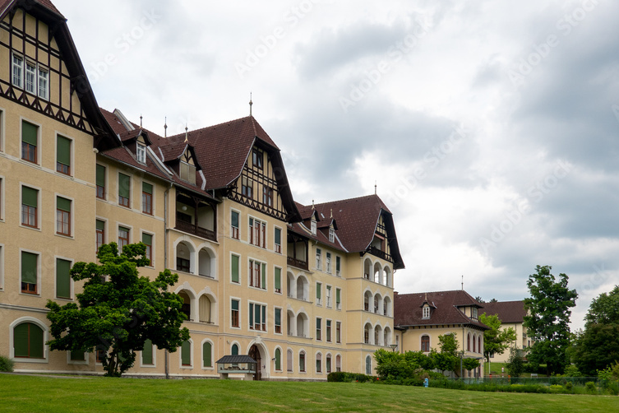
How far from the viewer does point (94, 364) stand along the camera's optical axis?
114 feet

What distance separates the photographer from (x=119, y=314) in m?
30.1

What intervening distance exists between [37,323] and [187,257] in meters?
16.4

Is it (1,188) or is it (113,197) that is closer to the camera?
(1,188)

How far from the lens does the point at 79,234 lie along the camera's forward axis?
35.0 metres

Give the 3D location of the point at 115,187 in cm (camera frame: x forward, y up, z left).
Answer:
(3986, 102, 1063)

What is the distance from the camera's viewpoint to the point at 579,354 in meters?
71.1

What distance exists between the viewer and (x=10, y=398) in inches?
750

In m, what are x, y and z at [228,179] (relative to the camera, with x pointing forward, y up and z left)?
(47.96, 1.77, 5.38)

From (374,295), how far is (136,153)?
36270mm

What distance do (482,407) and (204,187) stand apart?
26322 millimetres

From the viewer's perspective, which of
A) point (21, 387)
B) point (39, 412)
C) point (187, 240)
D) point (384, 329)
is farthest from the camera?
point (384, 329)

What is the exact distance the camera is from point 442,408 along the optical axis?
84.3ft

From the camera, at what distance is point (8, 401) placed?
18517 millimetres

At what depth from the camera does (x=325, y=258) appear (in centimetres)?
6532

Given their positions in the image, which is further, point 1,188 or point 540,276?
point 540,276

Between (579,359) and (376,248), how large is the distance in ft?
74.8

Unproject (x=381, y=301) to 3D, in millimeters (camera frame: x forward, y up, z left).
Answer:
(73917, -9725, -7418)

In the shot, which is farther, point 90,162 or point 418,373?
point 418,373

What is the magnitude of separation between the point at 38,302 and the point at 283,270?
25.8m

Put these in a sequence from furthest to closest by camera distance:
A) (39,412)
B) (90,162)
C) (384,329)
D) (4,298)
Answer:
(384,329) > (90,162) > (4,298) > (39,412)

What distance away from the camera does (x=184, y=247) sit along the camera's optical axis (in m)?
47.1

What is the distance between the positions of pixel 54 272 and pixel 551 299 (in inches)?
2355
